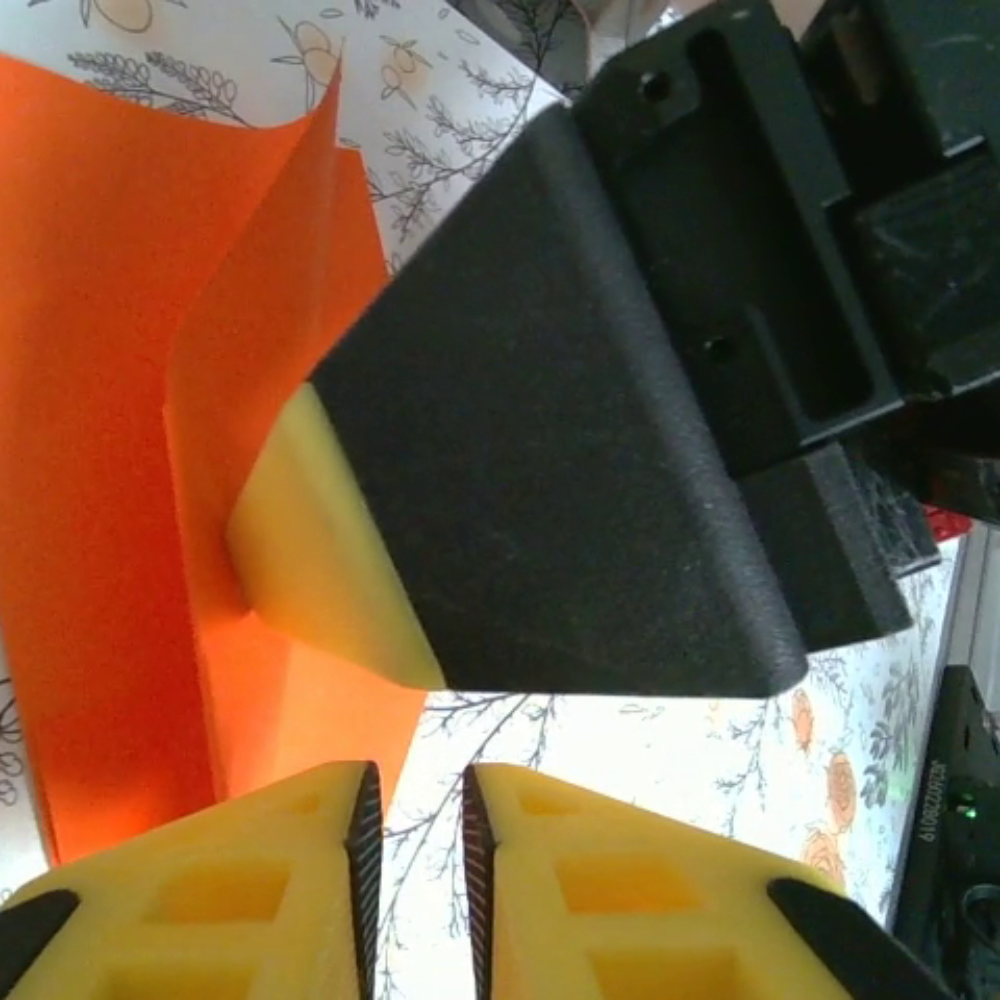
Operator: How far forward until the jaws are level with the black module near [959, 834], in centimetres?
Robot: approx. 18.1 cm
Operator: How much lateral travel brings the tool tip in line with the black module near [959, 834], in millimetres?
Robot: right 236 mm
